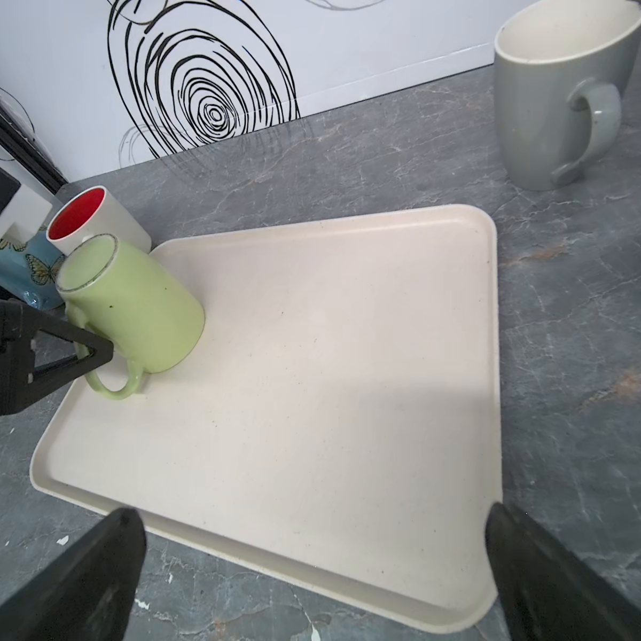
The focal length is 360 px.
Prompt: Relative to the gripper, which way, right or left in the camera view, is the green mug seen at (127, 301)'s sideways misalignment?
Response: Left.

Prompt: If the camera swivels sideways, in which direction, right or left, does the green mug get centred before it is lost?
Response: Left.

